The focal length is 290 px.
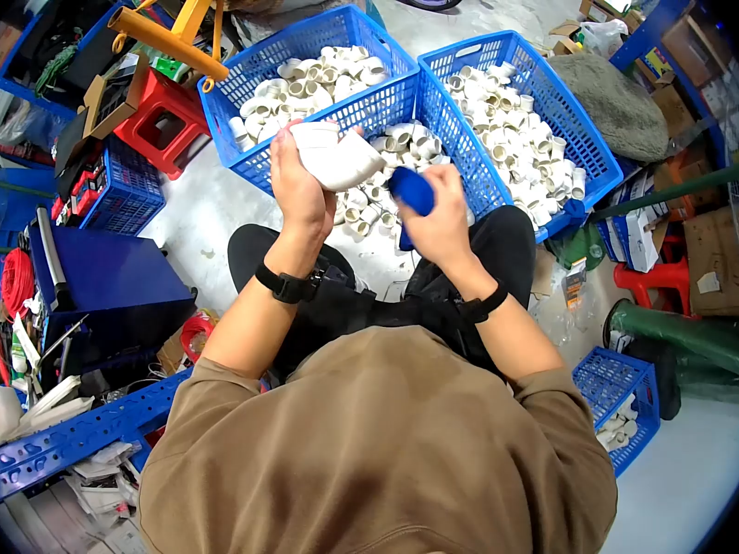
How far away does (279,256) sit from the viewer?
31.5 centimetres

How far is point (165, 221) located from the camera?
1.181 meters

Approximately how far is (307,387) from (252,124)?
1027mm

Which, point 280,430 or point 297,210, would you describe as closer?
point 280,430

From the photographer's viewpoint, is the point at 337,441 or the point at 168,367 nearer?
the point at 337,441

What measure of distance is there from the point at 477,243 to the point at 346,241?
637mm

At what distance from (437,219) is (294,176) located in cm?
17.5

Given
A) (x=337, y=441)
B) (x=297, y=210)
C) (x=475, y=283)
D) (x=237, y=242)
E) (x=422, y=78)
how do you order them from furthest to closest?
(x=422, y=78) > (x=237, y=242) > (x=475, y=283) > (x=297, y=210) > (x=337, y=441)

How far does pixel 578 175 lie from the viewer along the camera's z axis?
2.707 ft

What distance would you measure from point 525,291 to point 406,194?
37.3cm

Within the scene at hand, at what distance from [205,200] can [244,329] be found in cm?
117.8

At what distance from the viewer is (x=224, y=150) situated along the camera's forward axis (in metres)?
0.768

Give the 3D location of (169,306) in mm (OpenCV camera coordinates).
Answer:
(-963, 149, 1123)

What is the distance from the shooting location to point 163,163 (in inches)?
40.37

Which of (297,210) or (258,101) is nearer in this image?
(297,210)

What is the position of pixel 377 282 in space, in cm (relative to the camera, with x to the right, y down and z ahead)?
(3.3, 2.3, 112.8)

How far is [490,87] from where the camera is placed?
0.849m

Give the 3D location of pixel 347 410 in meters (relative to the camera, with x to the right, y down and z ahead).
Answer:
(-0.021, 0.136, 0.268)

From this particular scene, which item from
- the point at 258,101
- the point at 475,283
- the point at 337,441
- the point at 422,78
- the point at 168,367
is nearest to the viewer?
the point at 337,441

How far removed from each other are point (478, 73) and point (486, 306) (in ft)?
3.400

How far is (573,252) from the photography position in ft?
3.580

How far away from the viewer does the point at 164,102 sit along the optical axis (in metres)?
0.790

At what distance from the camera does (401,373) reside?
0.336 m
